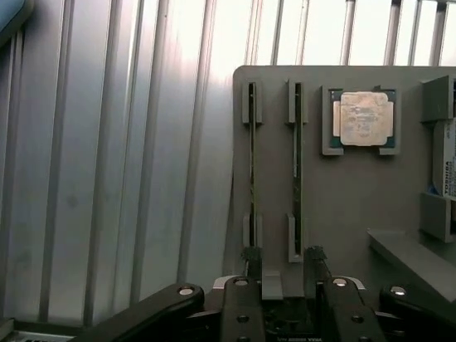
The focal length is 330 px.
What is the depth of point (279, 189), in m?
0.28
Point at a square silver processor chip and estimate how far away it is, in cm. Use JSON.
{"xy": [366, 109], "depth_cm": 26.3}
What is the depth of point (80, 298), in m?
0.29
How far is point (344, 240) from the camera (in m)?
0.28
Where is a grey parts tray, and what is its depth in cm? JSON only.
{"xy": [360, 188], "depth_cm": 27.9}
